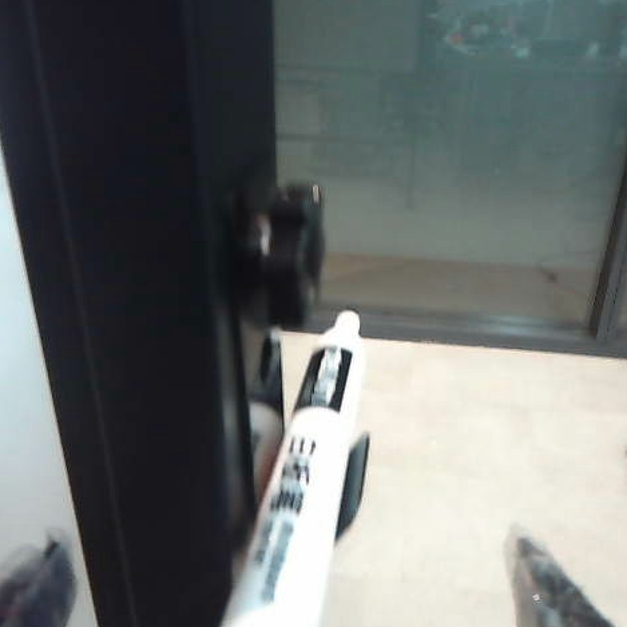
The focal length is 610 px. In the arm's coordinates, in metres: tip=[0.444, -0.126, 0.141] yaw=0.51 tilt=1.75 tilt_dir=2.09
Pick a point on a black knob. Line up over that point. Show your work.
Black knob: at (284, 250)
Where the gripper would land: (290, 566)
Gap right in the picture ≈ -0.003 m
Gap up in the picture ≈ 0.010 m
Picture right, in the arm's axes = (cos(yaw), sin(yaw)) = (cos(0.51), sin(0.51)) = (0.873, 0.488)
Picture up, in the arm's axes = (-sin(yaw), cos(yaw)) = (-0.488, 0.873)
Move = gap right * picture right + gap up * picture up = -0.003 * (0.873, 0.488) + 0.010 * (-0.488, 0.873) = (-0.007, 0.007) m
Goal = tip + move = (0.444, -0.126) + (-0.007, 0.007) = (0.437, -0.119) m
Distance to move = sqrt((-0.007)^2 + 0.007^2) = 0.010 m
Lined up before the move (within 0.02 m)? 0.010 < 0.02, so yes
